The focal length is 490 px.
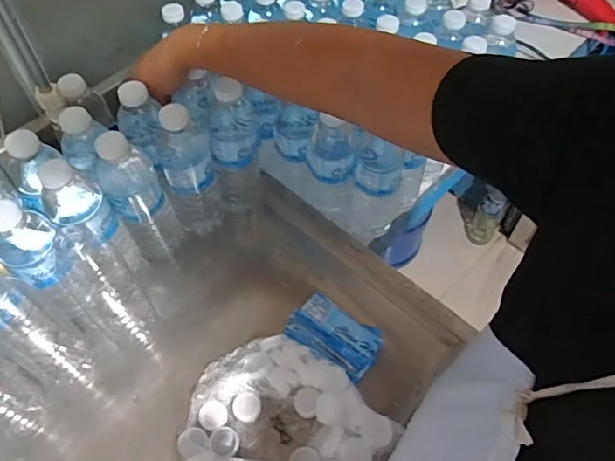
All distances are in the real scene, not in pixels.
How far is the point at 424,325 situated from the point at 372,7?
49.5 cm

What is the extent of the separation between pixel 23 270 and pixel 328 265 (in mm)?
358

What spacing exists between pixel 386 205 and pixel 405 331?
20.8cm

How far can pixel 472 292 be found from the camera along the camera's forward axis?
5.688 ft

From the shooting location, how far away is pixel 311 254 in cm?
67.4

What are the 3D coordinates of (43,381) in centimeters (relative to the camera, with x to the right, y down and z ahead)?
(-29.8, 17.0, 55.2)

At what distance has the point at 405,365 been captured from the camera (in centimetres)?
58.1

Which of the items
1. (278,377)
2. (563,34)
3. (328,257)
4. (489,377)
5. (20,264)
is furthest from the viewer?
(563,34)

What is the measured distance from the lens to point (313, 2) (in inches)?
28.69

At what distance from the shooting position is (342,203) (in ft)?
2.44

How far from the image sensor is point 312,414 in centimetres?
54.6

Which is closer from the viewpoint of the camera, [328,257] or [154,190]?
[154,190]

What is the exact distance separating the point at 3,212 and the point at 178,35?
251 millimetres

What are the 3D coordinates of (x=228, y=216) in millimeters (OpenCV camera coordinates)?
(-110, -20, 678)

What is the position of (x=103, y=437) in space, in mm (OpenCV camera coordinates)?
(-231, 234, 560)

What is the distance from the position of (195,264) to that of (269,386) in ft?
0.77

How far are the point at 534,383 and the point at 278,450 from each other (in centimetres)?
34.3

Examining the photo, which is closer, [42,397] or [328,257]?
[42,397]

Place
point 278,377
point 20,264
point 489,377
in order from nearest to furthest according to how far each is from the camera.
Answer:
point 489,377, point 20,264, point 278,377

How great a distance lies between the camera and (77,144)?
0.54 metres

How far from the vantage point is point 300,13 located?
686mm

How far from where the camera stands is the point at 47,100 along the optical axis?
0.55 m

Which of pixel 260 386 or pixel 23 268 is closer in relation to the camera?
pixel 23 268
